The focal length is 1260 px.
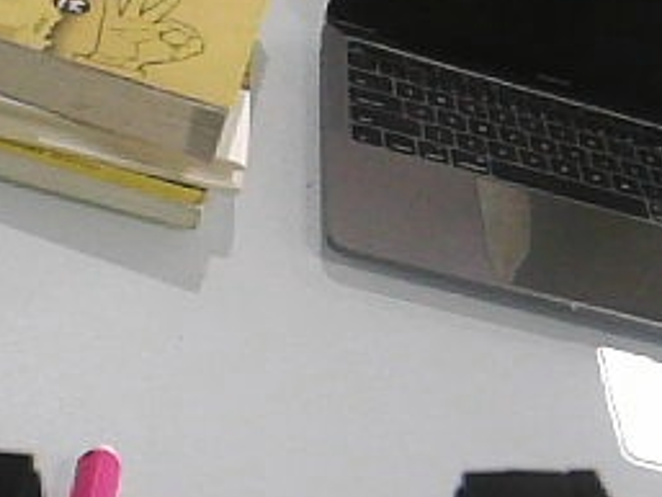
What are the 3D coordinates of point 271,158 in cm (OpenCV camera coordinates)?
(-3.0, -4.6, 64.6)

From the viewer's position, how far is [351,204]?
0.621 metres

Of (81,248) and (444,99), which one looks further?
(444,99)

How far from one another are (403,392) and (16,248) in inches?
6.96

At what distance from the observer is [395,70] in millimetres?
733

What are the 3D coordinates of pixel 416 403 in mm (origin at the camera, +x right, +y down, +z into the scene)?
(36, 67, 545)

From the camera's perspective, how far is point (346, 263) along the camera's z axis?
0.600 m

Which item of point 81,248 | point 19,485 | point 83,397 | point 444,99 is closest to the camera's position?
point 19,485

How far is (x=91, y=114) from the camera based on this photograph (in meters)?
0.548

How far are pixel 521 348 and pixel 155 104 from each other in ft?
0.673

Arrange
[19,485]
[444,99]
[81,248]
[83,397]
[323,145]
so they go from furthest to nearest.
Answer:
[444,99], [323,145], [81,248], [83,397], [19,485]

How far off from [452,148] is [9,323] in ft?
0.941

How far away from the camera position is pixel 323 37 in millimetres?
738

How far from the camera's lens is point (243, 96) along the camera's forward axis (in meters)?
0.612

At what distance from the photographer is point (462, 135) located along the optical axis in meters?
0.704

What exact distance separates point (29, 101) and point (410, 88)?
0.253m

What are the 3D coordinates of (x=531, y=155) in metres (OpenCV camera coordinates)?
(0.112, -0.052, 0.713)

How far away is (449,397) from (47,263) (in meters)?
0.183

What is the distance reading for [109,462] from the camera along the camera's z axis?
0.443 m

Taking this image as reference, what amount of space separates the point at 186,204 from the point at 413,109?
7.39 inches

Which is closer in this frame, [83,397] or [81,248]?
[83,397]

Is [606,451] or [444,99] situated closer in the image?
[606,451]

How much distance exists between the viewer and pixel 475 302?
611 mm
